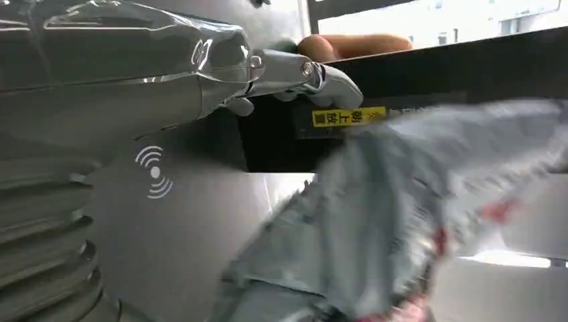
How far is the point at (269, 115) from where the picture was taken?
Roughly 39.9 centimetres.

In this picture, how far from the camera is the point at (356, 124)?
It's roughly 34.6 centimetres from the lens.

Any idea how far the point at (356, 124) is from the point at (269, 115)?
They're about 12.2 centimetres apart.

